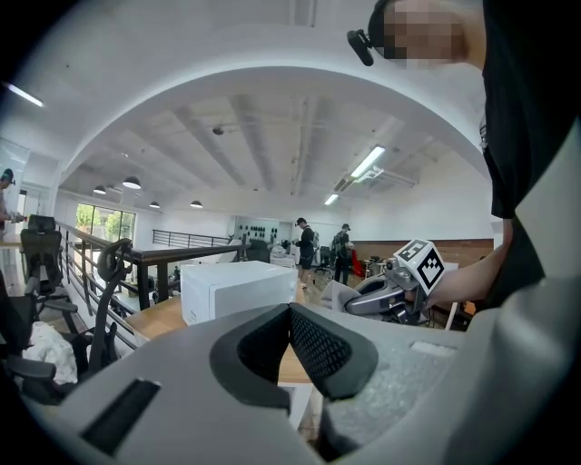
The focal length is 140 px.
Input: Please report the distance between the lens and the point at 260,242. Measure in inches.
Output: 96.1 in
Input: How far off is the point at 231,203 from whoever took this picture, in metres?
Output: 5.459 m
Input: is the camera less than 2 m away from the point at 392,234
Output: Nope
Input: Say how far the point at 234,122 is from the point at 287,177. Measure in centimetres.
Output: 283.9 cm
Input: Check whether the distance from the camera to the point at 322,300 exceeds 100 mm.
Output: Yep
